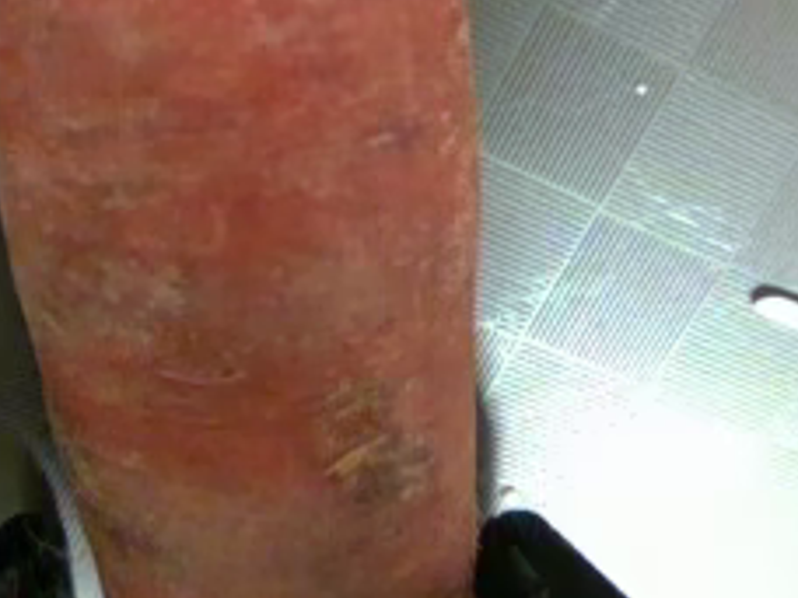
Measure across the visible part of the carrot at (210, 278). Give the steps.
Actual size ≈ 2.8 cm
Edge pixels: (15, 278), (470, 278)
Apparent size = 470 − 15 = 455 px
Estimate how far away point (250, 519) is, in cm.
7.0
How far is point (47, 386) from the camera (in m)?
0.07
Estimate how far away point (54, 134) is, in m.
0.06
